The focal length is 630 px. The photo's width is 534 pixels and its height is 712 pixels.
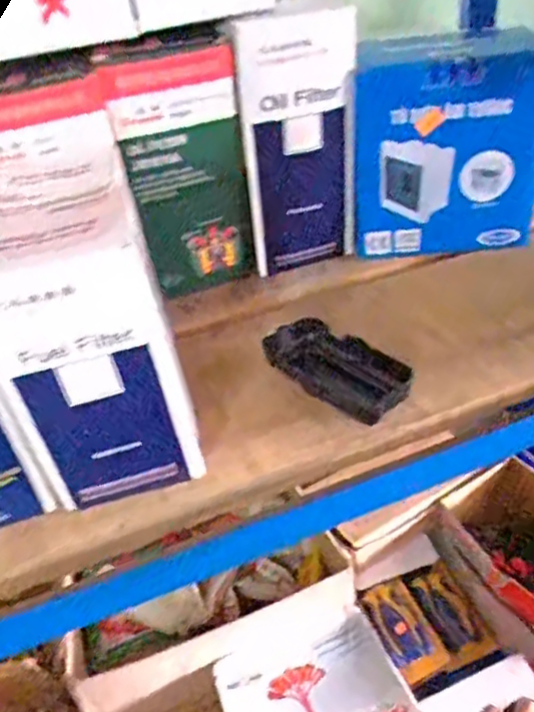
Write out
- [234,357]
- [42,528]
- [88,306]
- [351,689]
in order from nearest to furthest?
[88,306] → [42,528] → [234,357] → [351,689]

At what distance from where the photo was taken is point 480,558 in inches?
33.39

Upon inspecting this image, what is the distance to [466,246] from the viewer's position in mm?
583

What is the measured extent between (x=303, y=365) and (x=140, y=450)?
13.8cm

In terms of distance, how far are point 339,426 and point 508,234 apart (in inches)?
11.30

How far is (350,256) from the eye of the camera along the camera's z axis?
0.597 metres

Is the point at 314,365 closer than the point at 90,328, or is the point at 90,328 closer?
the point at 90,328

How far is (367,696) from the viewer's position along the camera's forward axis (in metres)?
0.699

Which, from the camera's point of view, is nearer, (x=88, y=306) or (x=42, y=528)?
(x=88, y=306)

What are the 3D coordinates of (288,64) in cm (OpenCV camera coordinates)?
(1.6, -21.6, 47.1)

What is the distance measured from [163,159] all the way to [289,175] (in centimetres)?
10.5

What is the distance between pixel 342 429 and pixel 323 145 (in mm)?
258

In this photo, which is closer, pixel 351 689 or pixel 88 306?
pixel 88 306

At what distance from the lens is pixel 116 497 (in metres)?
0.377

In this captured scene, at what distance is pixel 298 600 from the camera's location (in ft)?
2.577

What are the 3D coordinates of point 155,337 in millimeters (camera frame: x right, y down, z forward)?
(-57, -9, 325)

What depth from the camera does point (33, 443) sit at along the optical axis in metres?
0.348

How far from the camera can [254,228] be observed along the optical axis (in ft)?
1.827

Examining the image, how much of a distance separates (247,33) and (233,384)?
0.831 ft

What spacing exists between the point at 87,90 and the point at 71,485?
259 mm

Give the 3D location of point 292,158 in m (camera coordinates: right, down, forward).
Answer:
(0.021, -0.164, 0.525)

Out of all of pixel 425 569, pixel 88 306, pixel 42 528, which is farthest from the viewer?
pixel 425 569

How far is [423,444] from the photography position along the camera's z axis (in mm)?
402
